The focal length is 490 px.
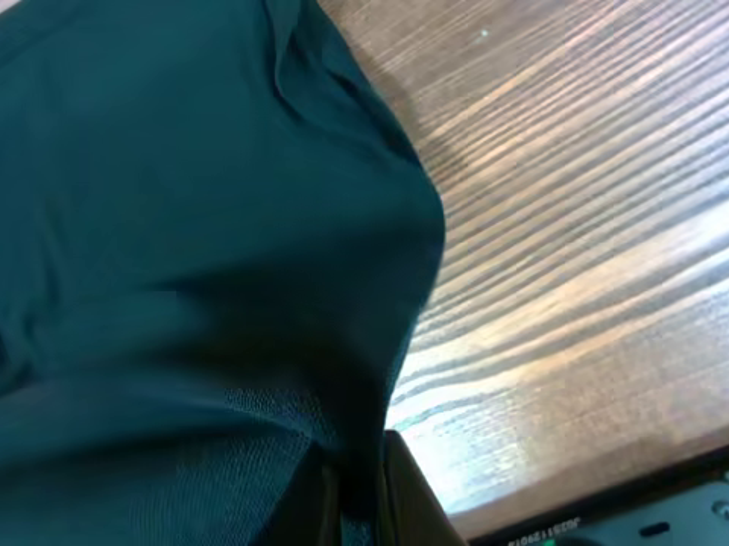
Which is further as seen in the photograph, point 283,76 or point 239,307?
point 239,307

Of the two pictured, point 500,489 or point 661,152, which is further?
point 500,489

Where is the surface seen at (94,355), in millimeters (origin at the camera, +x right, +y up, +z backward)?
(-180, -55, -329)

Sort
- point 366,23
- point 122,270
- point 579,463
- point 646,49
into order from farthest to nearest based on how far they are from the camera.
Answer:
point 122,270 > point 579,463 > point 366,23 > point 646,49

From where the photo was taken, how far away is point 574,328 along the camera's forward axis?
0.881 ft

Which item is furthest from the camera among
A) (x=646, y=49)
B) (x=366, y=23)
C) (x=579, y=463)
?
(x=579, y=463)

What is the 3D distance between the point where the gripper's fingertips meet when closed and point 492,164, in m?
0.199

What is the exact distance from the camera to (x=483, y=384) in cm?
28.9

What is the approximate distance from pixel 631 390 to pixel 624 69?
0.168m

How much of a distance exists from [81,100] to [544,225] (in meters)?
0.284

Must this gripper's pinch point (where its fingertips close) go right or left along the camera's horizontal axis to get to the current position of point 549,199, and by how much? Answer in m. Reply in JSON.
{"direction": "right", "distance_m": 0.096}

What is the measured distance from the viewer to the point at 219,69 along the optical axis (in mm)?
277

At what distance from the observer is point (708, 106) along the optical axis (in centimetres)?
22.9

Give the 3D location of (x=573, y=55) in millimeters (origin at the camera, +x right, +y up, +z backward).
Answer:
(101, 106, -237)

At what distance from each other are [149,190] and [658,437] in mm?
332

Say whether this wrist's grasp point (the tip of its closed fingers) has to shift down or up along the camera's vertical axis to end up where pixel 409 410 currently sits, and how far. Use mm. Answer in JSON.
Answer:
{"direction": "down", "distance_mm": 50}

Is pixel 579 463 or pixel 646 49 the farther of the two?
pixel 579 463

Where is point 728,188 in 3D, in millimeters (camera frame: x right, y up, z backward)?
(176, 41, -235)

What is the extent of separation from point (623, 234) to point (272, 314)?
0.201 meters

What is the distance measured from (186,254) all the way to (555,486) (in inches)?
10.51

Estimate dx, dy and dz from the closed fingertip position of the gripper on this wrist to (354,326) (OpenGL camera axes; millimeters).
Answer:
(-6, 3, -196)

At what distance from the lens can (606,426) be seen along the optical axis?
27.7 cm

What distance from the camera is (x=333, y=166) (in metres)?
0.275

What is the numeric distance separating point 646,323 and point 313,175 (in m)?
0.197

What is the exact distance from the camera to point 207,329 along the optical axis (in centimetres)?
30.8

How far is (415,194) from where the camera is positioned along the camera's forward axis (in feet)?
0.878

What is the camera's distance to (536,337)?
0.275m
